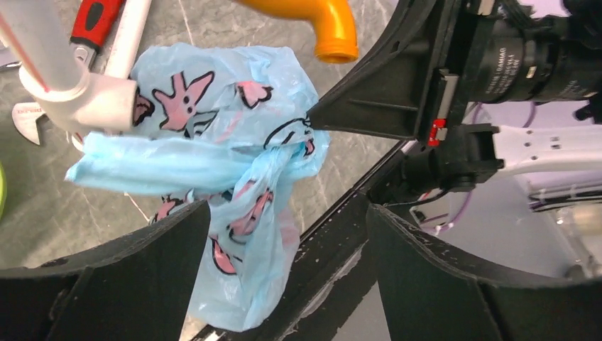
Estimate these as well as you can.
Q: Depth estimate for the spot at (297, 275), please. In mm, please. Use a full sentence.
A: In camera coordinates, the spot at (297, 275) has a depth of 397 millimeters.
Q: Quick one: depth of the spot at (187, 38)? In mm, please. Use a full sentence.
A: From where the picture was taken, the spot at (187, 38) is about 413 millimeters away.
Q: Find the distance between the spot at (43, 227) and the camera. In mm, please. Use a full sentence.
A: The camera sees the spot at (43, 227) at a depth of 299 millimeters.
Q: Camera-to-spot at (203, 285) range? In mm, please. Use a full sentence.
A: The z-distance from the camera to the spot at (203, 285) is 215 millimeters.
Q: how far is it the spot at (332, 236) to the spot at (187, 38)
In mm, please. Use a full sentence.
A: From the spot at (332, 236) to the spot at (187, 38) it is 338 millimeters.
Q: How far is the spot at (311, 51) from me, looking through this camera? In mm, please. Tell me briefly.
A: The camera depth at the spot at (311, 51) is 500 millimeters.
